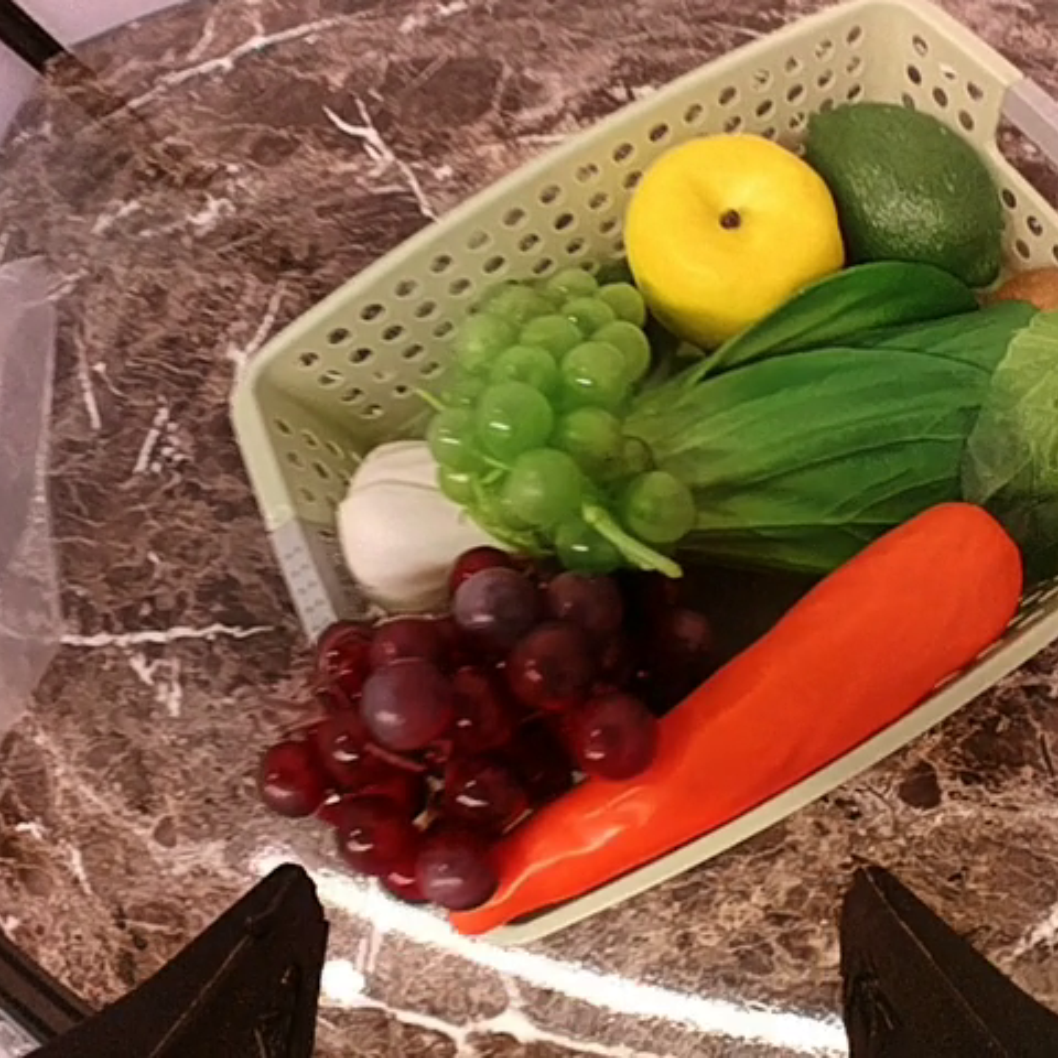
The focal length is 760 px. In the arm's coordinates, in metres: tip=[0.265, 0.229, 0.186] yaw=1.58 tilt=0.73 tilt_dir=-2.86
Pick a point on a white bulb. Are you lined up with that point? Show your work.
White bulb: at (397, 532)
Where the gripper would land if it went straight down: (662, 832)
Offset right in the picture ≈ -0.079 m
Offset up in the picture ≈ 0.082 m
Picture right, in the arm's axes = (cos(yaw), sin(yaw)) = (cos(1.58), sin(1.58)) = (-0.009, 1.000)
Picture up, in the arm's axes = (-sin(yaw), cos(yaw)) = (-1.000, -0.009)
Move = offset right × picture right + offset up × picture up = -0.079 × (-0.009, 1.000) + 0.082 × (-1.000, -0.009) = (-0.081, -0.080) m
New position = tip + move = (0.265, 0.229) + (-0.081, -0.080) = (0.184, 0.149) m
Length of the move = √((-0.081)² + (-0.080)²) = 0.114 m
Lined up (within 0.02 m)? 0.114 ≥ 0.02, so no
